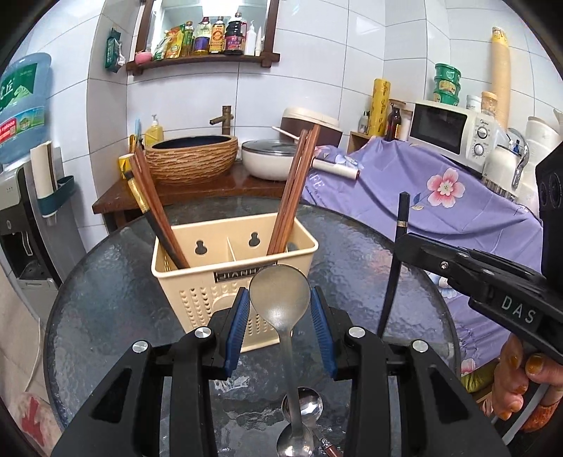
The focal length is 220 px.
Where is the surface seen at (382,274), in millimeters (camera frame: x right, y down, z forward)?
(204, 76, 396)

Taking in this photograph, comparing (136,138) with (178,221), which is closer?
(178,221)

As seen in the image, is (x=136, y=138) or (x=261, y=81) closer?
(x=136, y=138)

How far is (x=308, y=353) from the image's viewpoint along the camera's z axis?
252 mm

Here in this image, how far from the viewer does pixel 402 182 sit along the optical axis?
78.0 cm

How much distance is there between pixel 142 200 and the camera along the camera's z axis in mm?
161

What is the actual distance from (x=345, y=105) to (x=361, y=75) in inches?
9.70

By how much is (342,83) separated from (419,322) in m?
1.254

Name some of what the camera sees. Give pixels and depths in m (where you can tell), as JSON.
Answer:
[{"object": "round glass table", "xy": [106, 281]}, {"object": "brown handle", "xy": [330, 449]}, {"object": "cream perforated utensil basket", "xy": [197, 292], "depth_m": 0.163}, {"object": "purple floral cloth", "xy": [440, 211], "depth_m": 0.613}, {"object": "gold band", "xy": [139, 197]}, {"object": "metal spoon", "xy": [280, 295], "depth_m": 0.122}]

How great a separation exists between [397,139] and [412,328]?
3.171 ft

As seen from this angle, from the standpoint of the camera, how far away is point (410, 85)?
32.35 inches

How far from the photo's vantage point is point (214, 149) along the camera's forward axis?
2.190 ft

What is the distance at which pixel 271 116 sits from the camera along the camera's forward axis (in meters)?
1.014

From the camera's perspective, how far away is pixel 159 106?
0.808 m

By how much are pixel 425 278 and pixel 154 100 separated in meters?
1.283

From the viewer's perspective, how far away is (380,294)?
351 mm

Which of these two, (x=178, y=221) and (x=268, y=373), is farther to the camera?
(x=178, y=221)

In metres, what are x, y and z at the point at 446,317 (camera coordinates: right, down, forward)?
(0.307, 0.151, 0.294)
